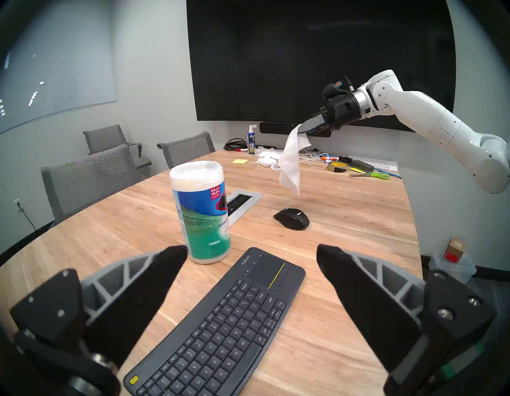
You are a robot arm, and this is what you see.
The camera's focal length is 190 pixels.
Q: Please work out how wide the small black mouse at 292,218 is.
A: 0.085 m
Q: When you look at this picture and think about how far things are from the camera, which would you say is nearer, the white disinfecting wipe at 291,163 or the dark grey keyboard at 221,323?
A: the dark grey keyboard
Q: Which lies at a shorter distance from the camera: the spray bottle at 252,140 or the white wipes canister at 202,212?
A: the white wipes canister
